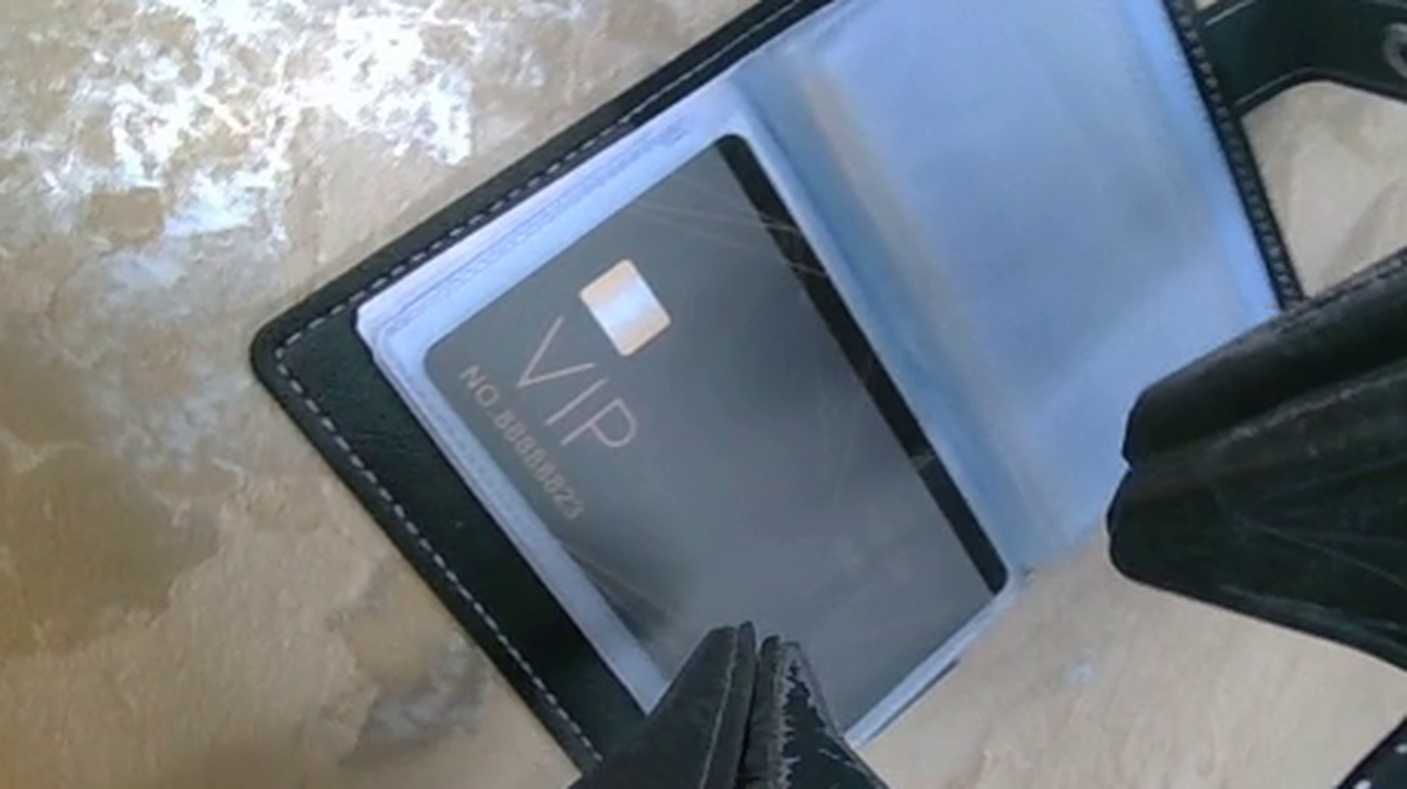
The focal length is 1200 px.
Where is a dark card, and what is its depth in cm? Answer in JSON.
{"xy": [674, 386], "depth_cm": 16.4}
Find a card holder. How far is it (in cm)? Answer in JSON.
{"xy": [796, 340], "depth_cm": 17.2}
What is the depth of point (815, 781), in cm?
9.7
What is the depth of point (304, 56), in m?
0.147
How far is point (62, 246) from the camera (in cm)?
13.8
